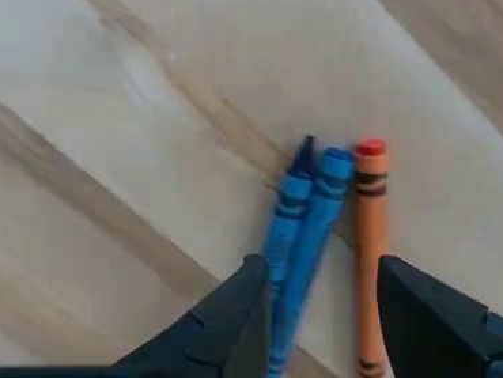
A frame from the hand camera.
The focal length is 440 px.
### Looking at this photo's reflection in a mirror, which side of the picture is the blue crayon near (339,159) on, right or left?
Left.

### To hold on to the orange crayon near (371,159) with a single half-width crop, which side should I cut away, left or right?
Left.

